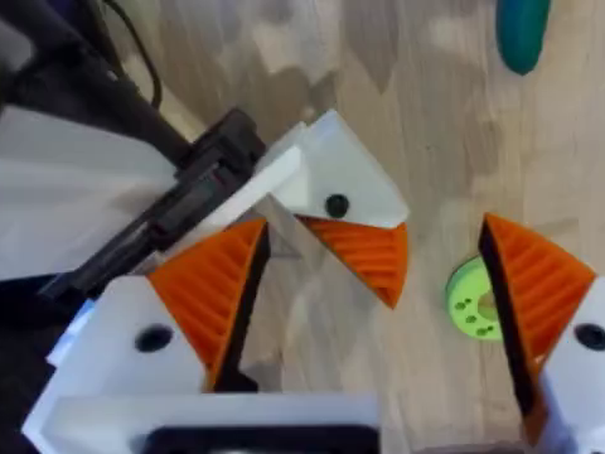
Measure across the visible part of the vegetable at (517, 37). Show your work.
Real size ~ 2.9 cm
Edge pixels: (497, 37), (542, 37)
Size in the image = 542 - 497 = 45 px
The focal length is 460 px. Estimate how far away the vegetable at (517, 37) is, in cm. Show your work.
Distance from the camera = focal length * real size / size in the image = 460 * 2.9 / 45 = 29.6 cm
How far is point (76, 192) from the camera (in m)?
0.13
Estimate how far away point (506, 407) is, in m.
0.50
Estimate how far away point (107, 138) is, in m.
0.15
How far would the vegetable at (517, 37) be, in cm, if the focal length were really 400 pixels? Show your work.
Distance from the camera = focal length * real size / size in the image = 400 * 2.9 / 45 = 25.8 cm
